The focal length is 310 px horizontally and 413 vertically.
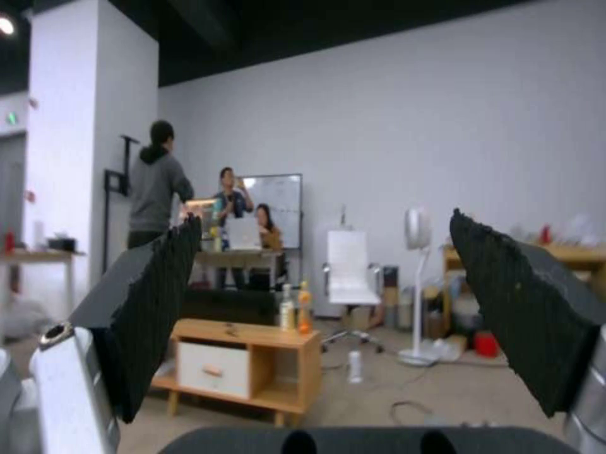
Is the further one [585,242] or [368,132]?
[368,132]

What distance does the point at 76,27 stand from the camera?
3.850m

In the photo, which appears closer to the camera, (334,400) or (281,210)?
(334,400)

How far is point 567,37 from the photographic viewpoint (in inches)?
152.12

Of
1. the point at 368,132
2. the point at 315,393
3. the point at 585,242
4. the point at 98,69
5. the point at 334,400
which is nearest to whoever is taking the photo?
the point at 315,393

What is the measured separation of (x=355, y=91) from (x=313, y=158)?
39.24 inches

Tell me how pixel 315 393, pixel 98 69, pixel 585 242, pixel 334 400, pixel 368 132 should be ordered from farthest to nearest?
pixel 368 132, pixel 98 69, pixel 585 242, pixel 334 400, pixel 315 393

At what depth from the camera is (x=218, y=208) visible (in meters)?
3.451

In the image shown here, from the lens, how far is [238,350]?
5.288ft

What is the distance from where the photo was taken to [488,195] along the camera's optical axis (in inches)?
160.22

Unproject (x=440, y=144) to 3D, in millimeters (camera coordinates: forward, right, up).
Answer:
(4304, 1918, 893)

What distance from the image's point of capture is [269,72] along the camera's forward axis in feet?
17.096

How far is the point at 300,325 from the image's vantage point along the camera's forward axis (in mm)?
1698

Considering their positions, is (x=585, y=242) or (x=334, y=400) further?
(x=585, y=242)

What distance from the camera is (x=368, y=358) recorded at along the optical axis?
2.779 m

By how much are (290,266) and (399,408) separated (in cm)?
315.3

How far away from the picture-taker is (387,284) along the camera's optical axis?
385.5cm

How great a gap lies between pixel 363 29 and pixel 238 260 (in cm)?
335.0

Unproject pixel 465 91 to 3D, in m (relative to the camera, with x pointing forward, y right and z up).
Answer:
(4.227, 2.236, 1.428)

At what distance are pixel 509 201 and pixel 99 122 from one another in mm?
5292

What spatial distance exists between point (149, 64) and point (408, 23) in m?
3.886

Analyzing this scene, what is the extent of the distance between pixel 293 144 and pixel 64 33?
3.200 m

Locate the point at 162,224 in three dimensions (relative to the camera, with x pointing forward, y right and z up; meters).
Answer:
(2.741, -1.256, 0.032)
